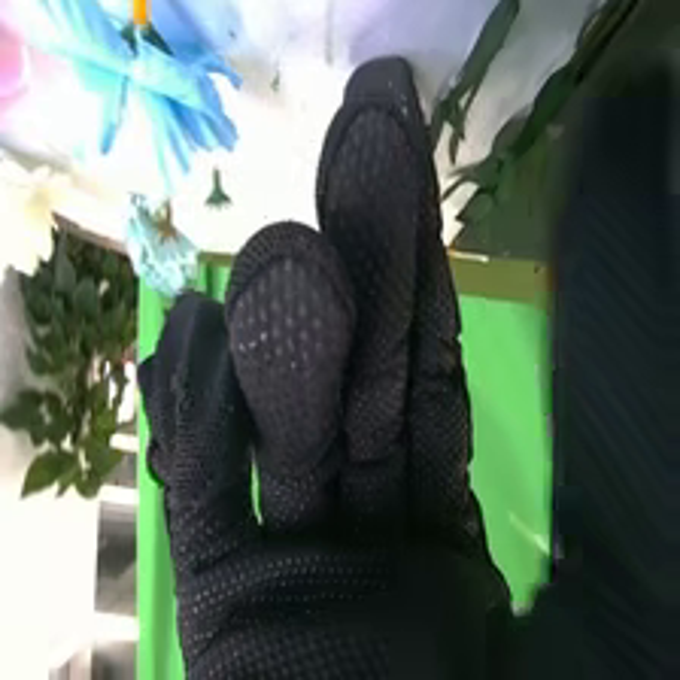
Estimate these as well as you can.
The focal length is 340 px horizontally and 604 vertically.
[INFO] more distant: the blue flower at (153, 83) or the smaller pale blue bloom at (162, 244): smaller pale blue bloom
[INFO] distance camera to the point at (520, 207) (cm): 16.8
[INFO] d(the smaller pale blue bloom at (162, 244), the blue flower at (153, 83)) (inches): 5.4
